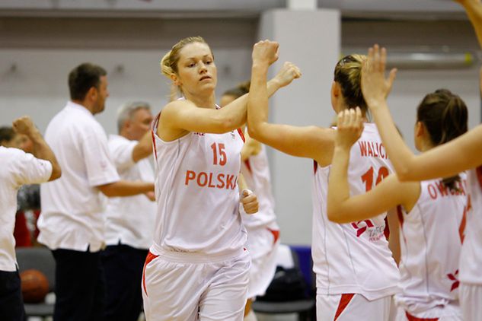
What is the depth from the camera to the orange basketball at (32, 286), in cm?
1404.7
